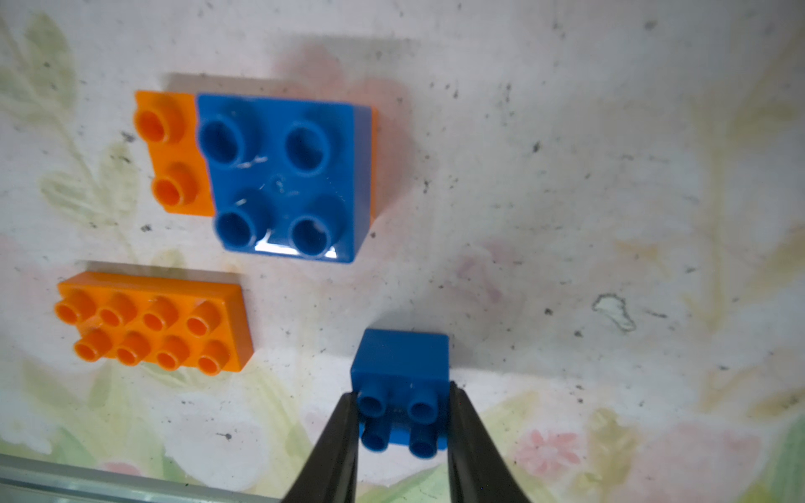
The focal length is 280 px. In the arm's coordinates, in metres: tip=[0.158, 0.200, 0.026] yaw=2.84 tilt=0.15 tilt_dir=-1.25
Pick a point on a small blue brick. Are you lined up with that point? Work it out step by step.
Small blue brick: pixel (401, 382)
Spot straight below the gripper: (400, 406)
Offset right in the picture ≈ 0.000 m
Offset up in the picture ≈ 0.014 m
Picture right, in the arm's axes = (cos(yaw), sin(yaw)) = (cos(2.84), sin(2.84)) = (-0.955, 0.297)
Picture up, in the arm's axes = (-sin(yaw), cos(yaw)) = (-0.297, -0.955)
Move = offset right × picture right + offset up × picture up = 0.000 × (-0.955, 0.297) + 0.014 × (-0.297, -0.955) = (-0.004, -0.013) m
Target = tip + move = (0.158, 0.200) + (-0.004, -0.013) = (0.154, 0.187) m
Length of the move = √((-0.004)² + (-0.013)²) = 0.014 m
Lined up (within 0.02 m)? 0.014 < 0.02, so yes
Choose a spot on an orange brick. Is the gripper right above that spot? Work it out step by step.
Orange brick: pixel (168, 152)
Spot straight below the gripper: (400, 406)
Offset right in the picture ≈ -0.066 m
Offset up in the picture ≈ 0.076 m
Picture right, in the arm's axes = (cos(yaw), sin(yaw)) = (cos(2.84), sin(2.84)) = (-0.955, 0.297)
Picture up, in the arm's axes = (-sin(yaw), cos(yaw)) = (-0.297, -0.955)
Move = offset right × picture right + offset up × picture up = -0.066 × (-0.955, 0.297) + 0.076 × (-0.297, -0.955) = (0.040, -0.092) m
Target = tip + move = (0.158, 0.200) + (0.040, -0.092) = (0.198, 0.108) m
Length of the move = √(0.040² + (-0.092)²) = 0.100 m
Lined up (within 0.02 m)? 0.100 ≥ 0.02, so no
